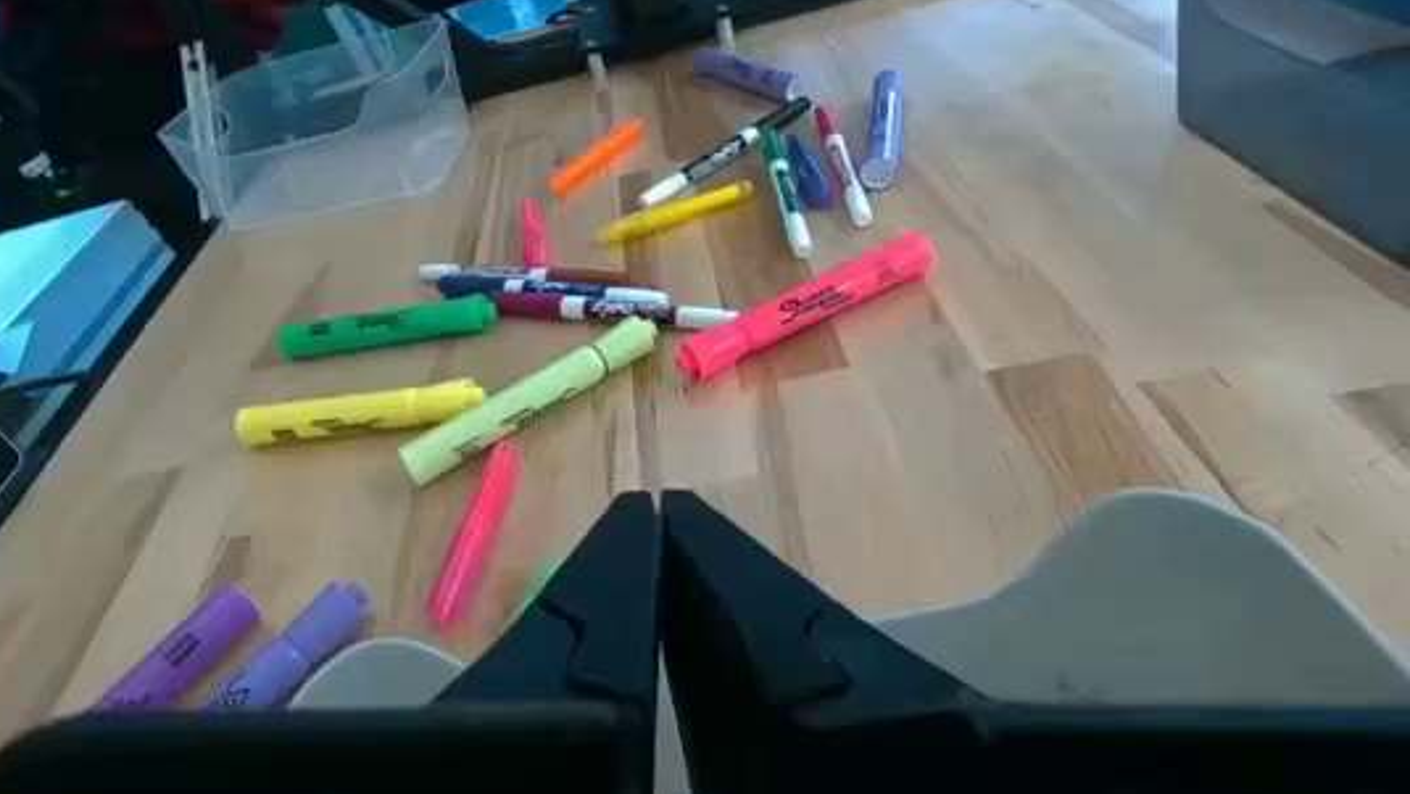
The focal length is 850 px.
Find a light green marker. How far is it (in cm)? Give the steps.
Pixel: (457, 439)
Edges: (406, 469), (654, 329)
Size in pixels = sqrt((654 - 406)**2 + (469 - 329)**2) = 285 px
Physical size ~ 12.1 cm
Depth = focal length * physical size / size in pixels = 850 * 12.1 / 285 = 36.1 cm
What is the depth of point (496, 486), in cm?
33.0
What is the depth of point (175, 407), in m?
0.455
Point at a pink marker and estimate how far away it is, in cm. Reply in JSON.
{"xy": [475, 534], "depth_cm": 31.0}
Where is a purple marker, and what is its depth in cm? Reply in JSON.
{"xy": [330, 623], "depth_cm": 28.7}
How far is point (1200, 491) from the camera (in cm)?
25.2
